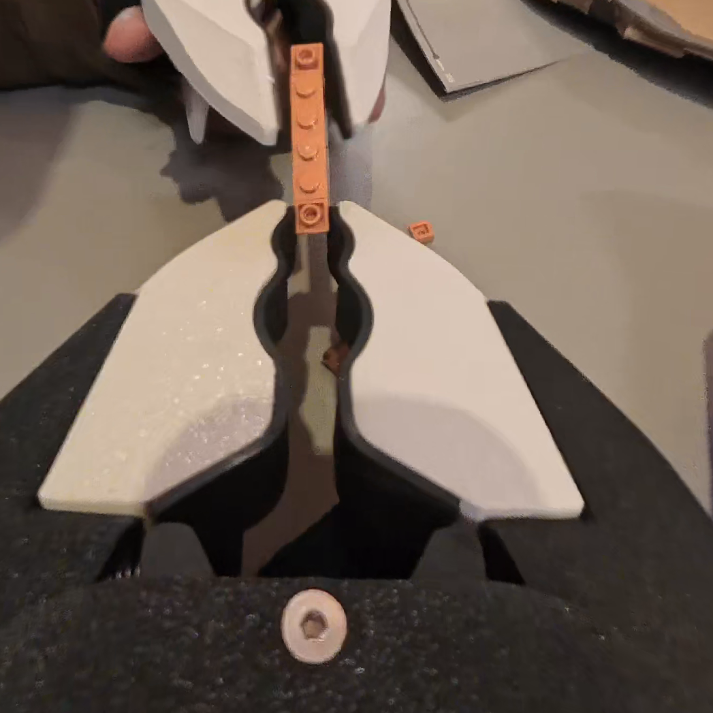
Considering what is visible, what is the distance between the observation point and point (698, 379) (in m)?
0.187

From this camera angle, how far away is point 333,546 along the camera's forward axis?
0.177 meters

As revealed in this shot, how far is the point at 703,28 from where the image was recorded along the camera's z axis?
0.237 meters

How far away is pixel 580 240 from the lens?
8.24 inches

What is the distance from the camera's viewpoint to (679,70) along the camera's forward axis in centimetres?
23.8

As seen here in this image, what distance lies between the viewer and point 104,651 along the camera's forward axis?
0.173ft

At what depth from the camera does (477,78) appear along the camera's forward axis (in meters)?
0.240

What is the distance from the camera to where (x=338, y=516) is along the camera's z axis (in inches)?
7.10

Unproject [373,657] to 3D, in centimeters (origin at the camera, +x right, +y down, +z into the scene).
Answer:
(0.1, 2.5, 5.5)

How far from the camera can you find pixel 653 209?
8.35 inches
